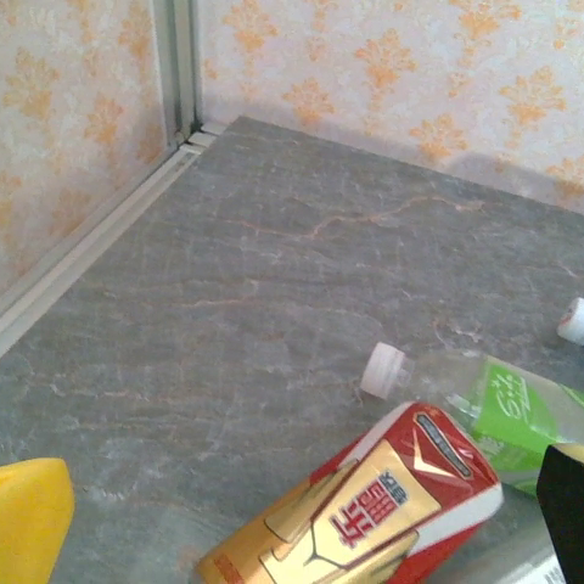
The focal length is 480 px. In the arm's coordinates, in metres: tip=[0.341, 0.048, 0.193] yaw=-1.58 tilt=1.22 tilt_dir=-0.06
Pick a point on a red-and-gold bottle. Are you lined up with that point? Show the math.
Red-and-gold bottle: at (364, 511)
Going straight down, the gripper lands: below the image
Error right in the image: about 0.043 m
Error up in the image: about 0.034 m
Image right, in the arm's axes = (cos(yaw), sin(yaw)) = (cos(-1.58), sin(-1.58)) = (-0.009, -1.000)
Image up, in the arm's axes = (-sin(yaw), cos(yaw)) = (1.000, -0.009)
Move = error right * image right + error up * image up = 0.043 * (-0.009, -1.000) + 0.034 * (1.000, -0.009) = (0.034, -0.043) m
New position = tip + move = (0.341, 0.048) + (0.034, -0.043) = (0.375, 0.005) m
Distance to move = sqrt(0.034^2 + (-0.043)^2) = 0.055 m
Lined up (within 0.02 m)? 0.055 >= 0.02, so no
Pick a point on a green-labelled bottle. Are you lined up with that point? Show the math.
Green-labelled bottle: at (510, 414)
Going straight down, the gripper lands: below the image
Error right in the image: about 0.129 m
Error up in the image: about 0.091 m
Image right, in the arm's axes = (cos(yaw), sin(yaw)) = (cos(-1.58), sin(-1.58)) = (-0.009, -1.000)
Image up, in the arm's axes = (-sin(yaw), cos(yaw)) = (1.000, -0.009)
Move = error right * image right + error up * image up = 0.129 * (-0.009, -1.000) + 0.091 * (1.000, -0.009) = (0.090, -0.130) m
New position = tip + move = (0.341, 0.048) + (0.090, -0.130) = (0.431, -0.082) m
Distance to move = sqrt(0.090^2 + (-0.130)^2) = 0.158 m
Lined up (within 0.02 m)? 0.158 >= 0.02, so no
